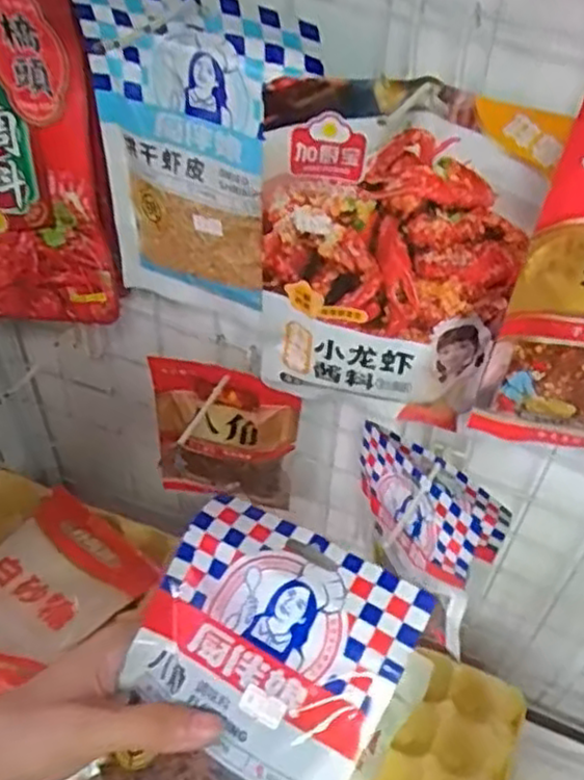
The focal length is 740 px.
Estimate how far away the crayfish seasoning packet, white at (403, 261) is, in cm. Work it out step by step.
Opposite edges: (407, 109), (407, 403)
Physical size: about 18.3 cm
Size in pixels = 403 - 109 = 294 px
Distance = focal length * physical size / size in pixels = 740 * 18.3 / 294 = 46.1 cm
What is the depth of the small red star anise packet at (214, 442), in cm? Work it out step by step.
Opposite edges: (155, 413), (300, 413)
Physical size: about 12.8 cm
Size in pixels = 300 - 155 = 145 px
Distance = focal length * physical size / size in pixels = 740 * 12.8 / 145 = 65.3 cm
